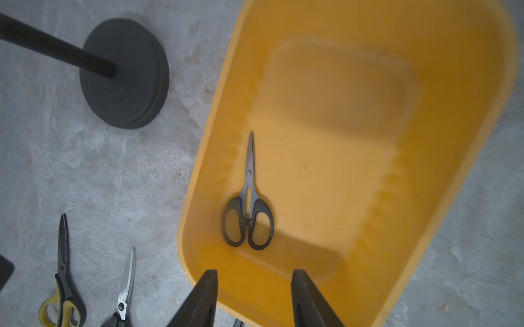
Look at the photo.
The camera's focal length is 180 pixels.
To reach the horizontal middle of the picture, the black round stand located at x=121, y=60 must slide right.
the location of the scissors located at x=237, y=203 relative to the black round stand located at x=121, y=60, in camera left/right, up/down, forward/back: 5.2 inches to the right, 6.0 inches down and 0.1 inches back
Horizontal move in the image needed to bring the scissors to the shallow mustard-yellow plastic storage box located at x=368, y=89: right.
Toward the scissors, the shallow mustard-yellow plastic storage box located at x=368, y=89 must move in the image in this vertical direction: down.
